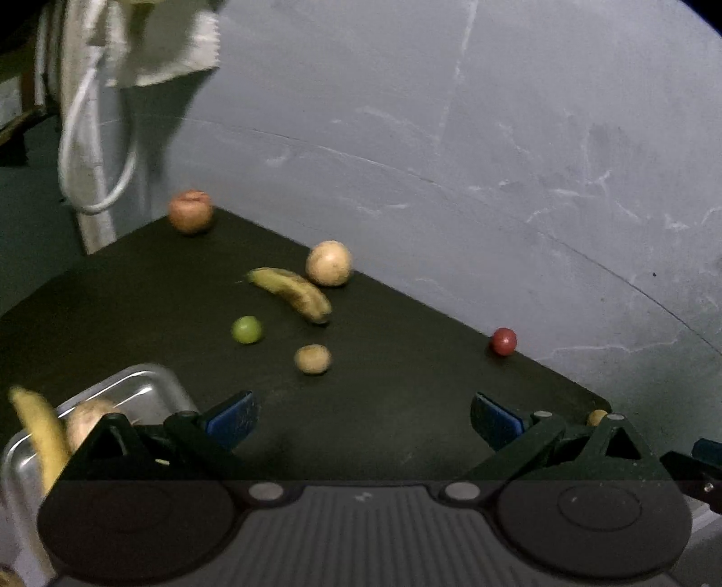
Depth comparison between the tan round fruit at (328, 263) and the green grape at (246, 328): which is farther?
The tan round fruit
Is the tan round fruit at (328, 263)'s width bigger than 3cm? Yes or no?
Yes
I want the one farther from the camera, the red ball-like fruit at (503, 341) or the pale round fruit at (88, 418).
The red ball-like fruit
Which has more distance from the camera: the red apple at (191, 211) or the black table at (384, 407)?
The red apple
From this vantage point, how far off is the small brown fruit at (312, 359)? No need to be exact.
Roughly 28cm
